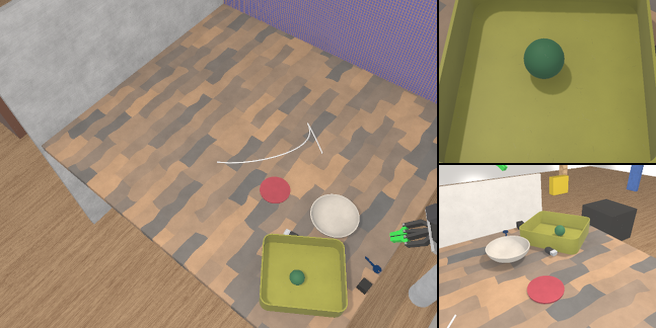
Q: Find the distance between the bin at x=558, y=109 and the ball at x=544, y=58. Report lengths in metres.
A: 0.052 meters
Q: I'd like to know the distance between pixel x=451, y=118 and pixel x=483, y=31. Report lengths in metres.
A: 0.104 meters
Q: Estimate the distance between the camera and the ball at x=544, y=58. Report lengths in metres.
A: 0.378 meters
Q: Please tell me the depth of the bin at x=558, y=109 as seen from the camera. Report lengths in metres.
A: 0.393 meters
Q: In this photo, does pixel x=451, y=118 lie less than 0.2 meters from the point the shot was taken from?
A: no
